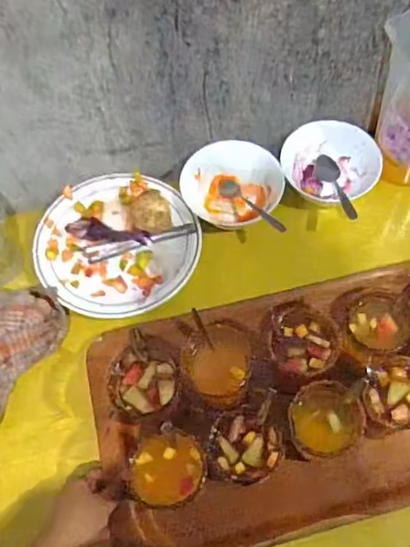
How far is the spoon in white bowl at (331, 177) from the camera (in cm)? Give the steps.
Edge pixels: (314, 161), (357, 215)
Actual size ≈ 10.2 cm
Size in pixels = √((357 − 314)² + (215 − 161)²) = 69 px
Focal length ≈ 520 px
Distance from the camera = focal length × actual size ÷ size in pixels = 520 × 10.2 ÷ 69 = 76.9 cm
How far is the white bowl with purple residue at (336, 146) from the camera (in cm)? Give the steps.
Edge pixels: (279, 161), (383, 161)
Actual size ≈ 16.0 cm
Size in pixels = 383 − 279 = 104 px
Distance from the camera = focal length × actual size ÷ size in pixels = 520 × 16.0 ÷ 104 = 80.0 cm
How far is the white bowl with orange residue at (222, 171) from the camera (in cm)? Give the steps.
Edge pixels: (178, 184), (285, 184)
Actual size ≈ 15.9 cm
Size in pixels = 285 − 178 = 107 px
Distance from the camera = focal length × actual size ÷ size in pixels = 520 × 15.9 ÷ 107 = 77.3 cm
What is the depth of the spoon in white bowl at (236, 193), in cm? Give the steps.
Edge pixels: (218, 186), (286, 228)
Actual size ≈ 11.5 cm
Size in pixels = √((286 − 218)² + (228 − 186)²) = 80 px
Distance from the camera = focal length × actual size ÷ size in pixels = 520 × 11.5 ÷ 80 = 74.8 cm
